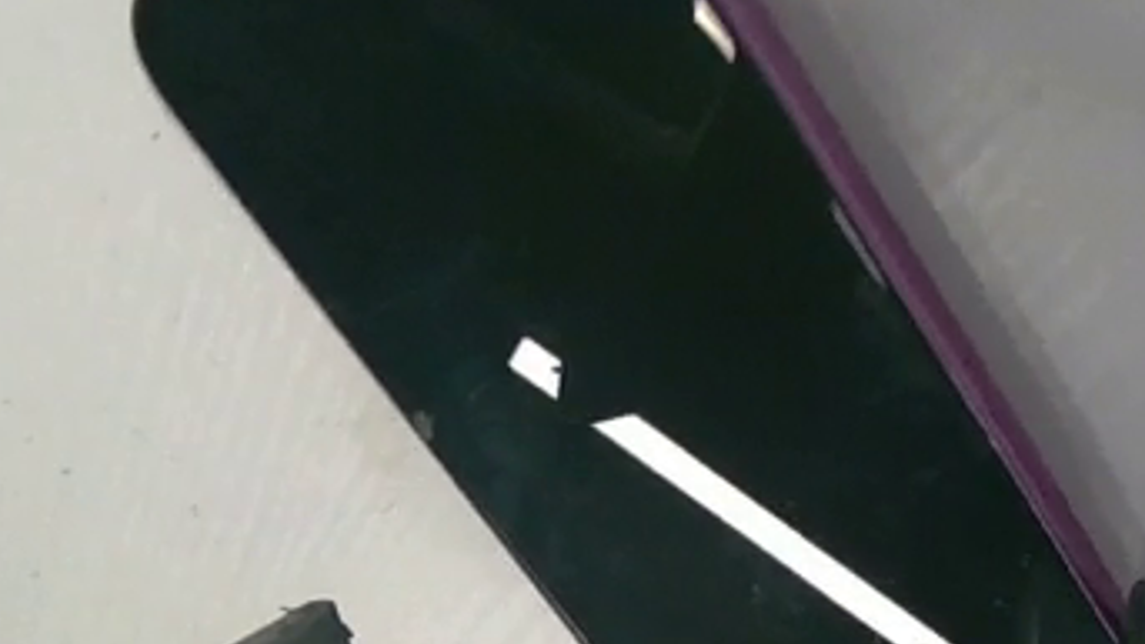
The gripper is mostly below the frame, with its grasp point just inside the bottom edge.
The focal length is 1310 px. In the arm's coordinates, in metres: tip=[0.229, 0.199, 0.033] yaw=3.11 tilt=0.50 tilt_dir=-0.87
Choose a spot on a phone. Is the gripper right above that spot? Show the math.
Phone: at (462, 48)
Where the gripper would land: (787, 547)
Gap right in the picture: about -0.038 m
Gap up in the picture: about 0.059 m
Picture right, in the arm's axes = (cos(yaw), sin(yaw)) = (cos(3.11), sin(3.11)) = (-1.000, 0.032)
Picture up, in the arm's axes = (-sin(yaw), cos(yaw)) = (-0.032, -1.000)
Move = gap right * picture right + gap up * picture up = -0.038 * (-1.000, 0.032) + 0.059 * (-0.032, -1.000) = (0.036, -0.060) m
New position = tip + move = (0.229, 0.199) + (0.036, -0.060) = (0.265, 0.139) m
Distance to move = sqrt(0.036^2 + (-0.060)^2) = 0.070 m
Lined up (within 0.02 m)? 0.070 >= 0.02, so no
